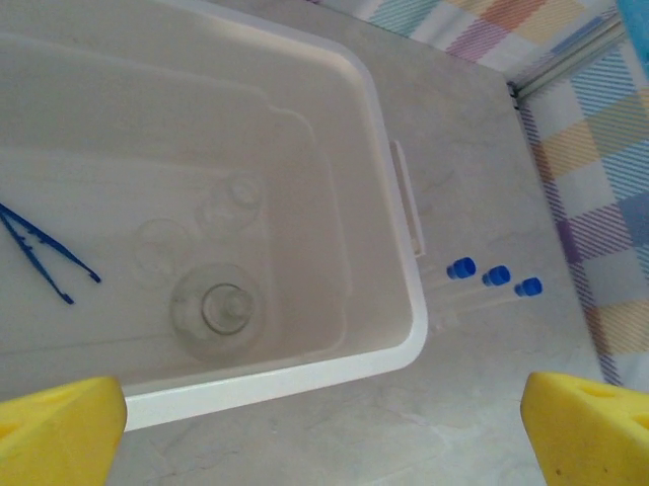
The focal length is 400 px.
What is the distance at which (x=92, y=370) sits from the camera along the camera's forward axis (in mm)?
302

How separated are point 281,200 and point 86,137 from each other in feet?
0.578

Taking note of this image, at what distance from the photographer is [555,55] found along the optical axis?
2.543 ft

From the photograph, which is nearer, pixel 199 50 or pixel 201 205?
pixel 199 50

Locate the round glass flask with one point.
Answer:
(218, 309)

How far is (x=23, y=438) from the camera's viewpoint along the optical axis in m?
0.064

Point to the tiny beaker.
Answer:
[236, 195]

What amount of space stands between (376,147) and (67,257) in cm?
25.7

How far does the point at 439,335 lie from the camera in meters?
0.495

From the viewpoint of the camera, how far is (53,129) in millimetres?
313

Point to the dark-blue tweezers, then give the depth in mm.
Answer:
(64,250), 311 mm

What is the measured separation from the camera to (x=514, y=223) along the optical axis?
2.156ft

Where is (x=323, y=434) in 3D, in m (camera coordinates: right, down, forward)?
(0.005, 0.183, 0.380)

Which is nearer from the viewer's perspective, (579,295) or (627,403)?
(627,403)

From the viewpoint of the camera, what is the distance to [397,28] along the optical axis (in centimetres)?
64.3

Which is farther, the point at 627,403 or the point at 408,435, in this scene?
the point at 408,435

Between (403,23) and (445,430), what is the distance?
59.9 cm

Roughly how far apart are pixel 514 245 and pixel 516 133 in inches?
10.00

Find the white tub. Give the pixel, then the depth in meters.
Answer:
(389,192), 0.278 meters

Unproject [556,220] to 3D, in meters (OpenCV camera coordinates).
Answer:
(0.484, -0.049, 0.805)

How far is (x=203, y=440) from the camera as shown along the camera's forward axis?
325mm
